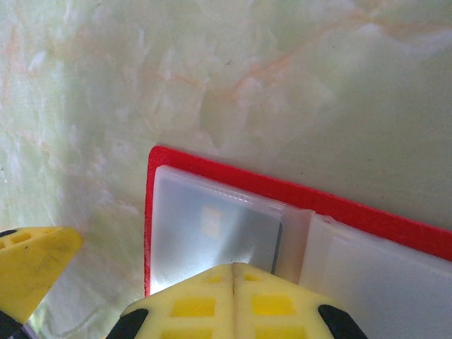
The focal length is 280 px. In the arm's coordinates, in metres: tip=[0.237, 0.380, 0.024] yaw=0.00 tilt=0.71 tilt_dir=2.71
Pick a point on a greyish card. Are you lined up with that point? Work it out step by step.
Greyish card: pixel (212, 229)
Spot straight below the gripper: (250, 265)
Offset right in the picture ≈ -0.012 m
Offset up in the picture ≈ 0.014 m
Picture right, in the arm's axes = (cos(yaw), sin(yaw)) = (cos(0.00), sin(0.00)) = (1.000, 0.000)
Picture up, in the arm's axes = (-sin(yaw), cos(yaw)) = (0.000, 1.000)
Move = offset right × picture right + offset up × picture up = -0.012 × (1.000, 0.000) + 0.014 × (0.000, 1.000) = (-0.012, 0.014) m
Goal = tip + move = (0.237, 0.380) + (-0.012, 0.014) = (0.225, 0.394) m
Distance to move = √((-0.012)² + 0.014²) = 0.018 m
Lined up (within 0.02 m)? 0.018 < 0.02, so yes
